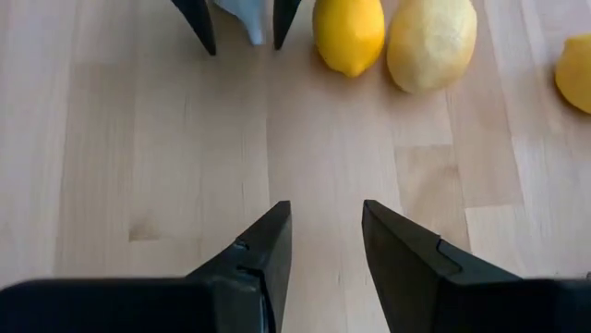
> To stack the yellow lemon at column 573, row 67 on top of the larger pale yellow fruit at column 431, row 43, which way across the picture must the yellow lemon be moved, right or left?
(a) left
(b) right
a
> Facing the same way as the lens, would the yellow lemon be off to your left or right?
(a) left
(b) right
b
> Which side edge of the image, right or left, would the larger pale yellow fruit at column 431, row 43 reach first if pushed sideways along the shortest route out?
(a) right
(b) left
a
